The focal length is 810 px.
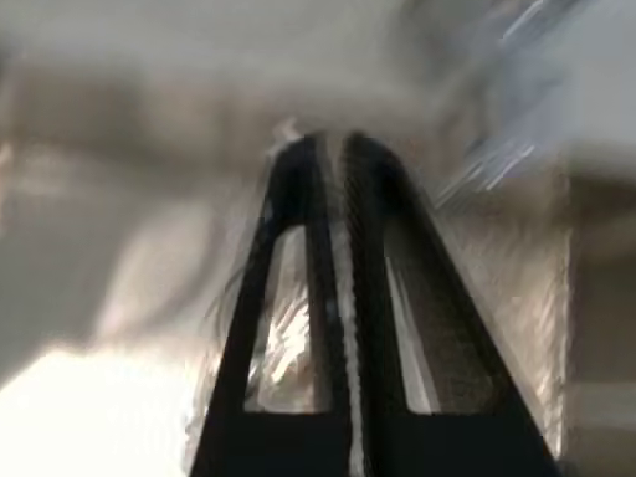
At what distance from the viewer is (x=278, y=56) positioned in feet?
1.350

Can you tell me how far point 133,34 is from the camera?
38.8 cm

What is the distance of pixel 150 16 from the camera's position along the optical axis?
1.286ft

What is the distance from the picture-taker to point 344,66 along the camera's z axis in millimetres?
426

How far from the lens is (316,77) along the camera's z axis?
41.8cm

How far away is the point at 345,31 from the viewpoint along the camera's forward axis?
432 mm

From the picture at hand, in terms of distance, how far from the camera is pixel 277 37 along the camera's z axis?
414mm
